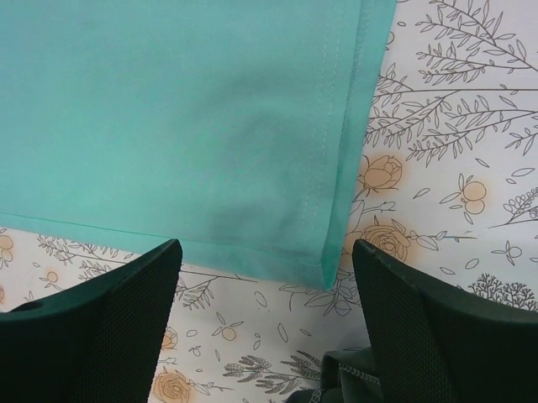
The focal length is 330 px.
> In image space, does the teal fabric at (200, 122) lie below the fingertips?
no
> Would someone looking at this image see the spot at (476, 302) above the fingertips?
no
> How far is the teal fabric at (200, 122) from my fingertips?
0.082 meters
